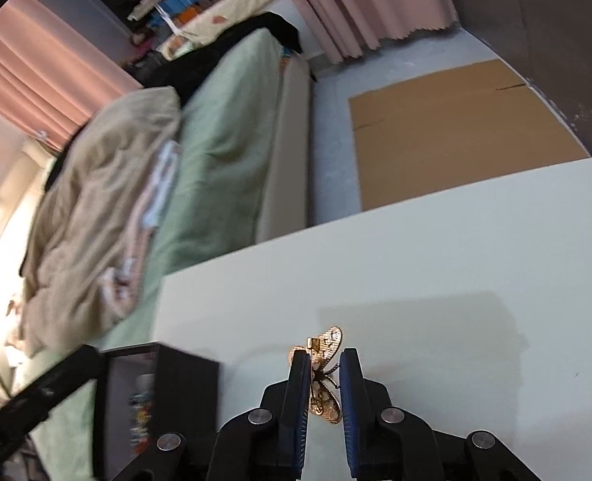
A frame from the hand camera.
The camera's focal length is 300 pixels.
Which is closest to the camera between the box at x=159, y=401 and point x=96, y=399? Answer: Looks like the box at x=159, y=401.
The gold butterfly brooch at x=325, y=376: more than 0.07 meters from the lens or not? Answer: Yes.
Give me the depth of the white table at x=511, y=265. Answer: Roughly 0.127 meters from the viewpoint.
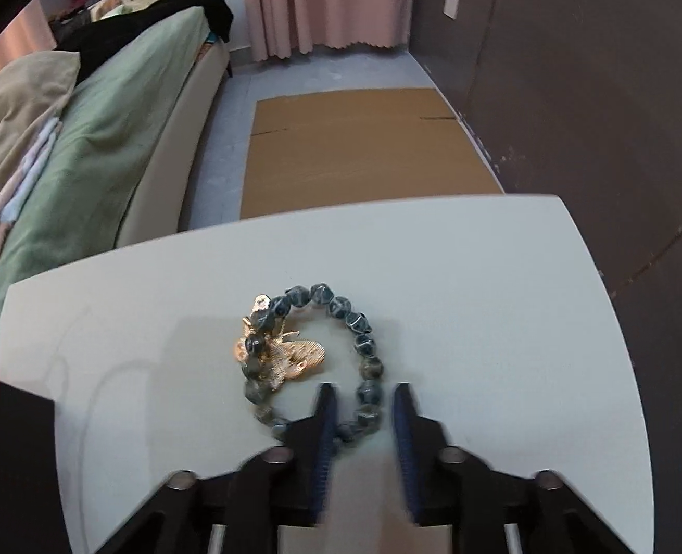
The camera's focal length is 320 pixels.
The tabletop at x=488, y=278: more than 0.2 meters from the lens or not? Answer: No.
Give me the depth of point x=209, y=426. Answer: Roughly 0.118 meters from the viewpoint.
